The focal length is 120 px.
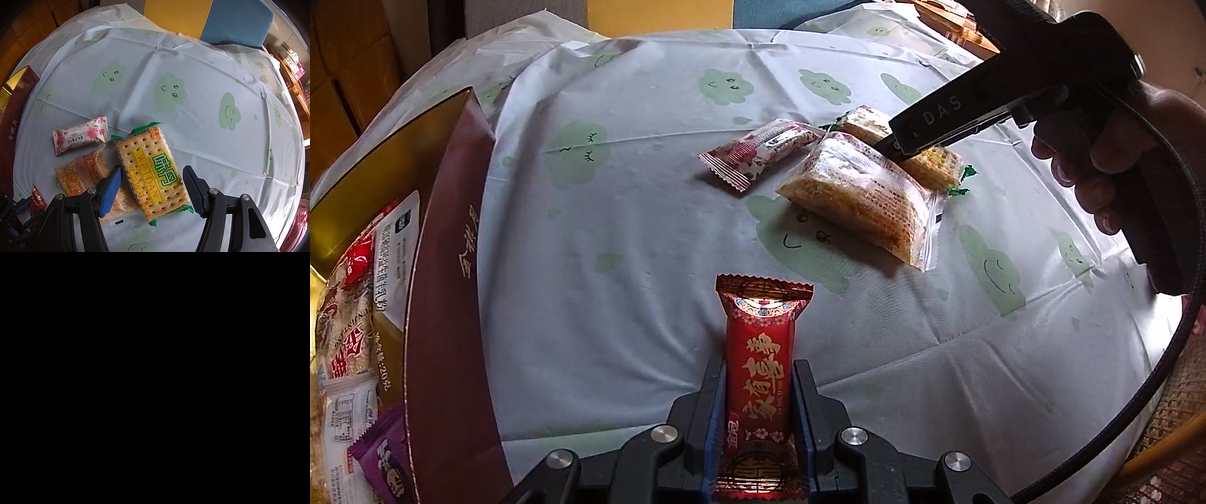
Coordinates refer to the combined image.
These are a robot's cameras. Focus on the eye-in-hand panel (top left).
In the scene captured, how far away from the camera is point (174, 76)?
0.527 ft

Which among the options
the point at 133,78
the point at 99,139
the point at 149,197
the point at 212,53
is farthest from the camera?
the point at 212,53

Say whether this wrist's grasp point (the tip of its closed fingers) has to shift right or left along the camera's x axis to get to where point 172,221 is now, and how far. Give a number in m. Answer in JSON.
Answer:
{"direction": "right", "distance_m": 0.022}

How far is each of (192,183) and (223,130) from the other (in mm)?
98

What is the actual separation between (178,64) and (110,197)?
0.20 metres

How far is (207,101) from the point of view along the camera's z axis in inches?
6.05

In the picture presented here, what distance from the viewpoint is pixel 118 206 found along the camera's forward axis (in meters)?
0.10

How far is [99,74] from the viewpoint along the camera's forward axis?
0.15 metres

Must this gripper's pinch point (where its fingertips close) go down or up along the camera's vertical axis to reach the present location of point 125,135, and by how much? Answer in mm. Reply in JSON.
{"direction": "up", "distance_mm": 36}

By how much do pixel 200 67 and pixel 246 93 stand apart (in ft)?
0.34

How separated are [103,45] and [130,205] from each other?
10.32 inches

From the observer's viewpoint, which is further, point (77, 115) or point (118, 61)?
point (118, 61)

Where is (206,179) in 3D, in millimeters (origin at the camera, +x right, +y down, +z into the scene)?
(66, 53, 126)

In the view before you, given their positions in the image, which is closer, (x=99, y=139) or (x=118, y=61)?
(x=99, y=139)

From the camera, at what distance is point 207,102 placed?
153mm

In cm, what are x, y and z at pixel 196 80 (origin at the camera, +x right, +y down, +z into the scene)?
(6.8, -8.4, 16.2)

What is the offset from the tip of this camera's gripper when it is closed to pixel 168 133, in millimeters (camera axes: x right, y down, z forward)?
(17, -39, 9)

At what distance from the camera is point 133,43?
0.17 metres

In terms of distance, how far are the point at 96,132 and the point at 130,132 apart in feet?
0.13

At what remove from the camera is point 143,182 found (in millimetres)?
106

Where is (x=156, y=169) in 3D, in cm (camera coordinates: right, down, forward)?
(0.4, 3.2, 11.0)

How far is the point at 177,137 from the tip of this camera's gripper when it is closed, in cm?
4.5

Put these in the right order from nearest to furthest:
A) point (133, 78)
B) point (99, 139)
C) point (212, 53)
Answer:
point (99, 139), point (133, 78), point (212, 53)

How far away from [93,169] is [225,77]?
247 millimetres

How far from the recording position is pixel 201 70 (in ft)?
0.55

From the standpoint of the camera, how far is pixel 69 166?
9.8 cm

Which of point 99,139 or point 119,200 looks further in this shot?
point 99,139
